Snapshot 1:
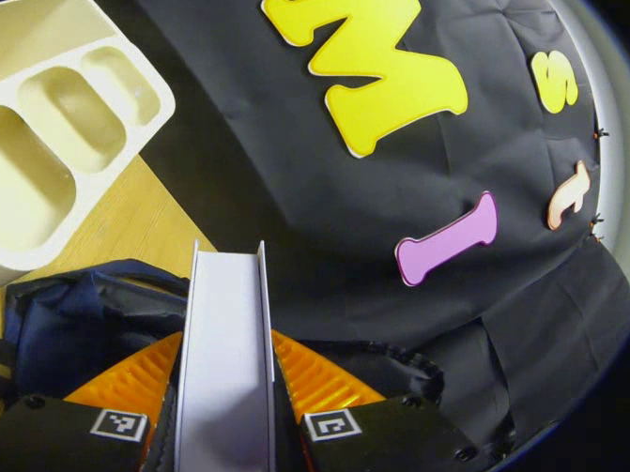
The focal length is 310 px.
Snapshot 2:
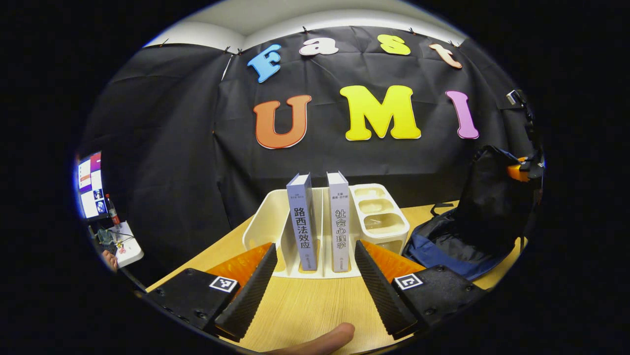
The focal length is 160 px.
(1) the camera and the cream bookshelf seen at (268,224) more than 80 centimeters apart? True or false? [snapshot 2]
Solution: false
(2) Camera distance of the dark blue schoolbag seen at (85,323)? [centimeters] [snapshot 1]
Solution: 19.5
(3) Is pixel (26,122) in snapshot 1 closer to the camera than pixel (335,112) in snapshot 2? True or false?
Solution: true
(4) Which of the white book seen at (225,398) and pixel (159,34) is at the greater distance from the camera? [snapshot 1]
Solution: pixel (159,34)
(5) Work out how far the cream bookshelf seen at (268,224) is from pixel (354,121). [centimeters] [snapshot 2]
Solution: 56.5
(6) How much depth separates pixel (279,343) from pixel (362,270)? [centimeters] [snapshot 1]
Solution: 51.9
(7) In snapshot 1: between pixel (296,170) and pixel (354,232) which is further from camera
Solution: pixel (354,232)
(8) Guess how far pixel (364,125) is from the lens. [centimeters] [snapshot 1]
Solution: 48.3
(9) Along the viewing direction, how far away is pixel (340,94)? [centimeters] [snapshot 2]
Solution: 60.5
